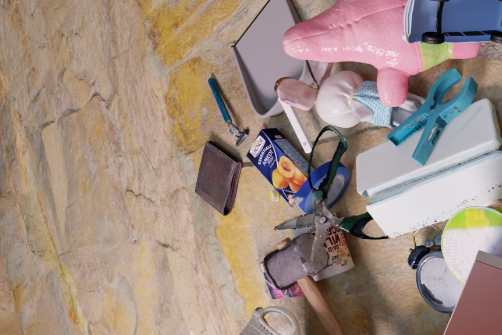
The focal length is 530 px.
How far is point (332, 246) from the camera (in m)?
0.82
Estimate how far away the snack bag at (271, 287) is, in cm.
93.8
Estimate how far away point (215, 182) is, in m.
1.03
